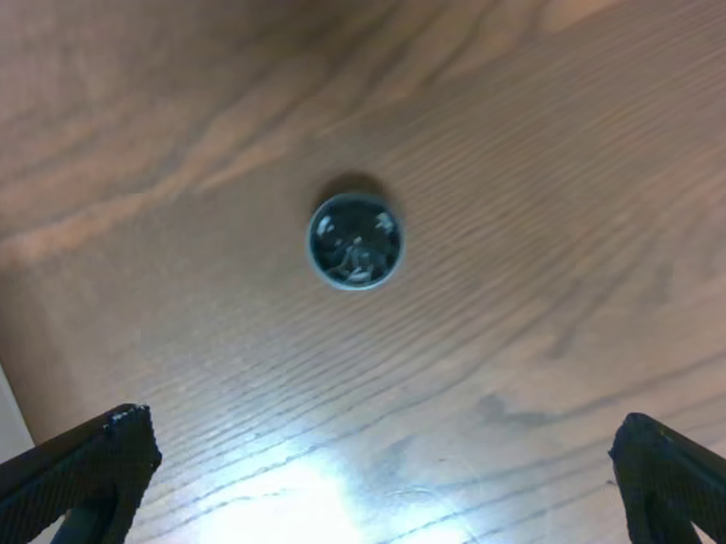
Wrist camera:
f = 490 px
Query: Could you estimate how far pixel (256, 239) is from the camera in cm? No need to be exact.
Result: Approximately 28cm.
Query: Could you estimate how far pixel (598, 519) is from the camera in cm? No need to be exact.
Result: Approximately 30cm.
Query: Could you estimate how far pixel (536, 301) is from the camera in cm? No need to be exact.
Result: Approximately 29cm.
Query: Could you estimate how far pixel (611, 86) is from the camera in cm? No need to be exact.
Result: Approximately 29cm.
